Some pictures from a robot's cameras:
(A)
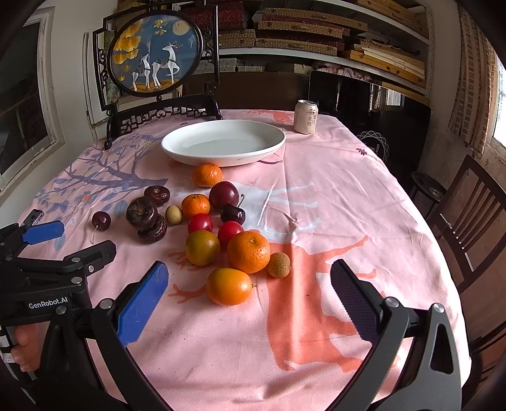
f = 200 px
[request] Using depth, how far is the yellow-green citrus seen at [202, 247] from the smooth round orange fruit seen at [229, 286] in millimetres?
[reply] 49 mm.
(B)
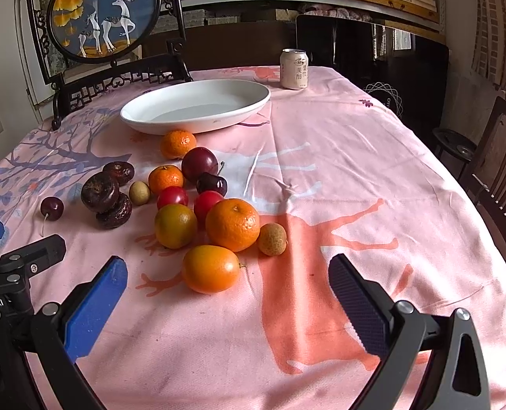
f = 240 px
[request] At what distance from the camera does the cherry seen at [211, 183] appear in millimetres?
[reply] 226 mm.
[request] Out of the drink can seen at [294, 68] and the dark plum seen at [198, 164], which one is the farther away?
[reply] The drink can.
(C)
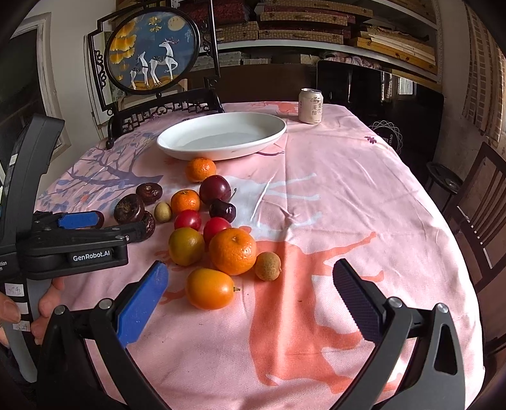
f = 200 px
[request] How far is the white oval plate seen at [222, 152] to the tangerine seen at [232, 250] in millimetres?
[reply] 169 mm.
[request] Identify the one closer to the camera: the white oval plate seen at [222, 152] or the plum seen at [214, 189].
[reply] The plum.
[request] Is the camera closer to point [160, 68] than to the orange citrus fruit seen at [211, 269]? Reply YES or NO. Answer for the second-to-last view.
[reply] NO.
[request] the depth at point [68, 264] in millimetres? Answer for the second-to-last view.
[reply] 174 mm.
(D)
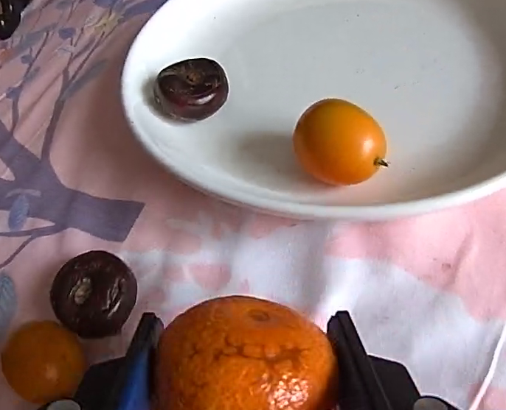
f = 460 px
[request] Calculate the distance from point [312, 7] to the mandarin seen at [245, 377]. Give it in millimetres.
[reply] 274 mm.
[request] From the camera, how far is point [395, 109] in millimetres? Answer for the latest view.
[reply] 226 mm.
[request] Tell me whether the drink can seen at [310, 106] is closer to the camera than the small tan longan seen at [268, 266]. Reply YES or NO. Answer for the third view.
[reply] NO.
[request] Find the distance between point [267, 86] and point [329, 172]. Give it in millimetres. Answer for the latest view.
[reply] 91 mm.
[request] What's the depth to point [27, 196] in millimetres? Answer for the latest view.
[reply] 254 mm.
